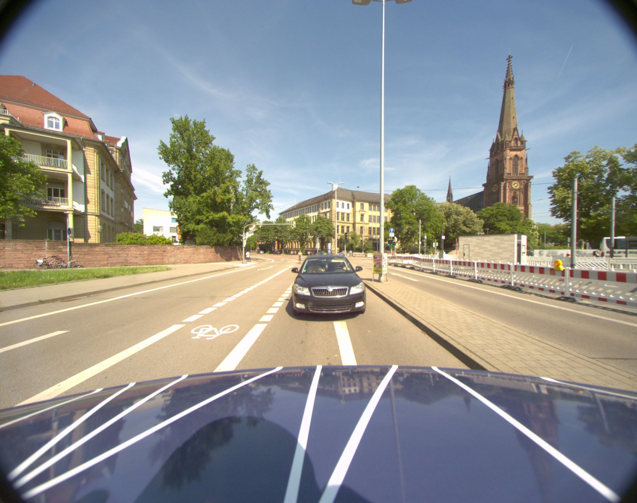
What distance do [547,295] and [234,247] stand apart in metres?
34.9

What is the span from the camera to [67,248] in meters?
18.9

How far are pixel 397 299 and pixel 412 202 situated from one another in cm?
6245

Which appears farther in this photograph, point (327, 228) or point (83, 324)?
point (327, 228)

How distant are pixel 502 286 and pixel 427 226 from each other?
184 feet

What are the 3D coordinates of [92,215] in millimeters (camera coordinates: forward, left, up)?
(28495, 28941, 4928)

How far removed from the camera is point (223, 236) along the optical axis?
99.3 feet

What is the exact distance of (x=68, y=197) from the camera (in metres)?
27.3

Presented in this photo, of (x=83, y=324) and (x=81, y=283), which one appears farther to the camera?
(x=81, y=283)

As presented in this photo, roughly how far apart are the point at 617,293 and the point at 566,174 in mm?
46733

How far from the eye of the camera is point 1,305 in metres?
7.13

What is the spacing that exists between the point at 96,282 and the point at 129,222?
4577cm

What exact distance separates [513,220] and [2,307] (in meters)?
102

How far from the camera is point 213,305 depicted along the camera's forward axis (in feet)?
23.7

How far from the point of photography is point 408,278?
13.2 metres

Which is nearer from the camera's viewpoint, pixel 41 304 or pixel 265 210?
pixel 41 304

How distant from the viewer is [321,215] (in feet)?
228

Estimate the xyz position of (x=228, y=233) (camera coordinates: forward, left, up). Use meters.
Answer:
(30.90, 12.58, 2.80)

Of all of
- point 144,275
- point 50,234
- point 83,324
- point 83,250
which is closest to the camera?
point 83,324

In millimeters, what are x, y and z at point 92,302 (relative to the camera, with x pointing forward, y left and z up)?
(8121, 8248, -1756)

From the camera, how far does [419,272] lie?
1756 cm

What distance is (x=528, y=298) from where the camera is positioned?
8316 millimetres

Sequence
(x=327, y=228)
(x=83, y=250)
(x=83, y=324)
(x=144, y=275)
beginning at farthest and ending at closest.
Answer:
(x=327, y=228), (x=83, y=250), (x=144, y=275), (x=83, y=324)
